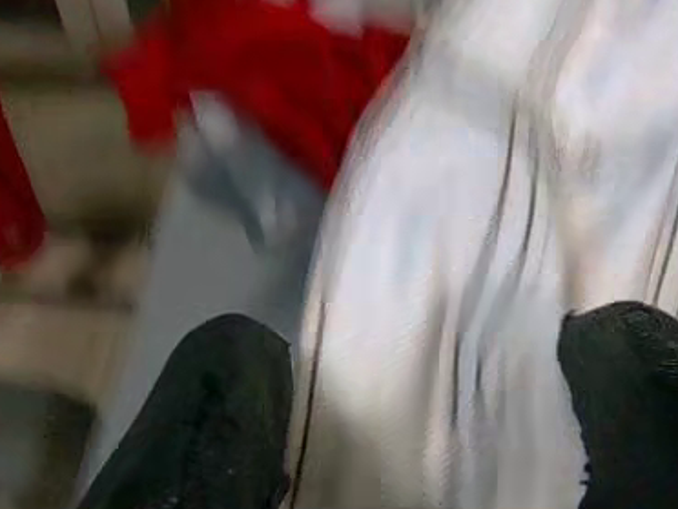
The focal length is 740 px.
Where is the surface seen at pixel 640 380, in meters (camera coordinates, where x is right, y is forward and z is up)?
(0.032, 0.076, -0.013)

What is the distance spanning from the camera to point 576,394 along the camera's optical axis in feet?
0.31

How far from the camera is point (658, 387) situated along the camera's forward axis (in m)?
0.07

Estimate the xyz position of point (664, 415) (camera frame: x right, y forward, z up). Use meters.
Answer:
(0.033, 0.071, -0.016)

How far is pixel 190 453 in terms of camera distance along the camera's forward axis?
0.226ft

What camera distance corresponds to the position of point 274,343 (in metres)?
0.10

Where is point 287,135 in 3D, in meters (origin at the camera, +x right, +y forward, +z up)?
(-0.022, 0.314, 0.050)

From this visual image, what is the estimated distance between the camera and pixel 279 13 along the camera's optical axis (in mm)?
347

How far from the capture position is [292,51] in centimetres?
33.1

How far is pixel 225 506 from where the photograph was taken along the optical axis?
0.07 m

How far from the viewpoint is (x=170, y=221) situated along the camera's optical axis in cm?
31.0

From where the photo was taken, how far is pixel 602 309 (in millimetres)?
98
